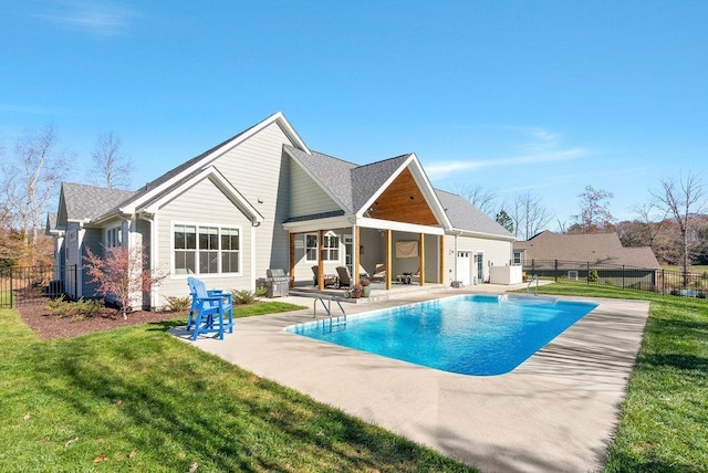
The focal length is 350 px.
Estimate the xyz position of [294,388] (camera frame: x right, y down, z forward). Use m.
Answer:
(-0.82, 2.10, 4.77)

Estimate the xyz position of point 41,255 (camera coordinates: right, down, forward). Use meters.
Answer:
(-25.14, 1.56, 27.83)

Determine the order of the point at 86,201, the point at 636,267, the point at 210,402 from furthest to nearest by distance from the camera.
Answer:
the point at 636,267, the point at 86,201, the point at 210,402

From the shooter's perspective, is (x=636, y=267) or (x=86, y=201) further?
(x=636, y=267)

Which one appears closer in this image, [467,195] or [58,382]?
[58,382]

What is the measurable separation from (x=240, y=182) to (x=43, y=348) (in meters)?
9.59

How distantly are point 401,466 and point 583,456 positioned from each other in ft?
5.36

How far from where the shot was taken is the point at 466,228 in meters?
21.6

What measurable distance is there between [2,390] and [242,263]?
28.8 feet

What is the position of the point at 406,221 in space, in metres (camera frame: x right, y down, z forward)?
(2.84, -0.81, 18.70)

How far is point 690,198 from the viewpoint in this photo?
33188 mm

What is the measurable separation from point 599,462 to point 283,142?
1627cm

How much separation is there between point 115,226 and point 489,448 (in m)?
14.2

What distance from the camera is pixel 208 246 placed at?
41.4 feet

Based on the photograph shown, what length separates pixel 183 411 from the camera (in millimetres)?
4098

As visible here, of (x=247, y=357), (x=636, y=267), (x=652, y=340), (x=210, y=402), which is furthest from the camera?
(x=636, y=267)

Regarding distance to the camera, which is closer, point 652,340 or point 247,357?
point 247,357

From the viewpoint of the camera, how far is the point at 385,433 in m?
3.51

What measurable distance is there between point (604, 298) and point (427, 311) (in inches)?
326

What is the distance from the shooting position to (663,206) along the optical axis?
116ft

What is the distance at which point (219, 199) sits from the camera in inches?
505

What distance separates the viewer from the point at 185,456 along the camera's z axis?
319 cm

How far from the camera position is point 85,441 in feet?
11.5
